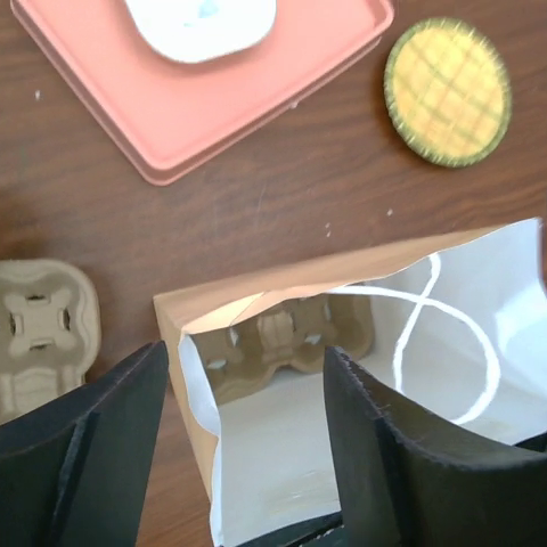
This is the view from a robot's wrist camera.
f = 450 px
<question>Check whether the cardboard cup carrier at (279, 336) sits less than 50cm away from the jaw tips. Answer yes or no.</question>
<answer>Yes</answer>
